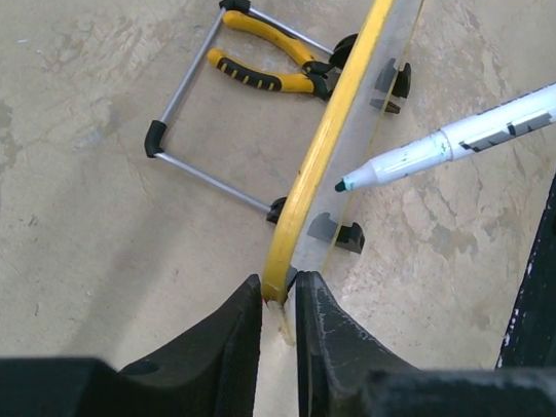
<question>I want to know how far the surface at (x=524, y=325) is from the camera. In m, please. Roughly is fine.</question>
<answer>Roughly 0.36 metres.</answer>
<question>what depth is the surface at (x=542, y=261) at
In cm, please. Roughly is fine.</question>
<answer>38 centimetres.</answer>
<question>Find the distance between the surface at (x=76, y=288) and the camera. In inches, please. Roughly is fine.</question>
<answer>Approximately 11 inches.</answer>
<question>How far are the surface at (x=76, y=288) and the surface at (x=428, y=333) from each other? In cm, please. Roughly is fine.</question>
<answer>~25 centimetres</answer>
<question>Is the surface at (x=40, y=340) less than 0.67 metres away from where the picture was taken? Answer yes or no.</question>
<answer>Yes</answer>
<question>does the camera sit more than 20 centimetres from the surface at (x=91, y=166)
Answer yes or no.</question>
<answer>Yes</answer>
